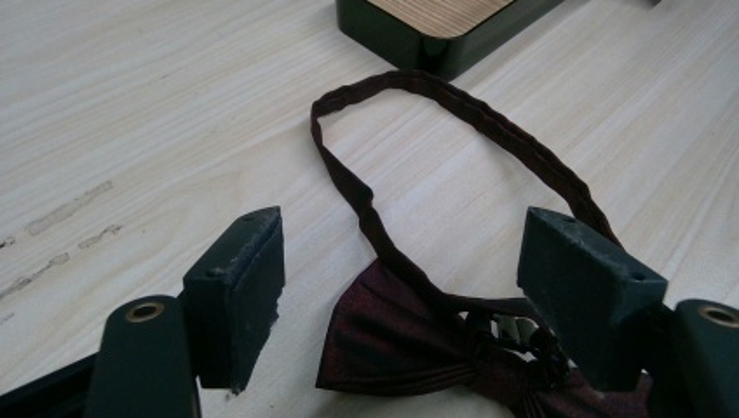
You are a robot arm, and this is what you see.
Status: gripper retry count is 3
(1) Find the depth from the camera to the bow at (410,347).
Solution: 13.1 centimetres
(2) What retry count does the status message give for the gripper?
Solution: The gripper retry count is 3.
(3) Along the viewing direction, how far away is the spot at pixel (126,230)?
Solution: 16.8 centimetres
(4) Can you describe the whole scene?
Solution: A dark maroon bow tie with a looped neck strap rests on a light wood-grain surface. Two dark gripper fingers reach in from the left and right, and part of a dark green object with a wood-patterned top is visible at the upper edge. There are a few dark scuff marks on the surface at the left.
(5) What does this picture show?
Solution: It shows a gripper's two dark fingers over a light wood-grain surface with a dark red bow tie on it, and part of a dark green object behind.
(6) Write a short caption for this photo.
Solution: A dark red bow tie lies on a pale wood-grain surface in front of an open gripper.
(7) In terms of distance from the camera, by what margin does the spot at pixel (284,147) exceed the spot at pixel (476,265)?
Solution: 3.2 centimetres
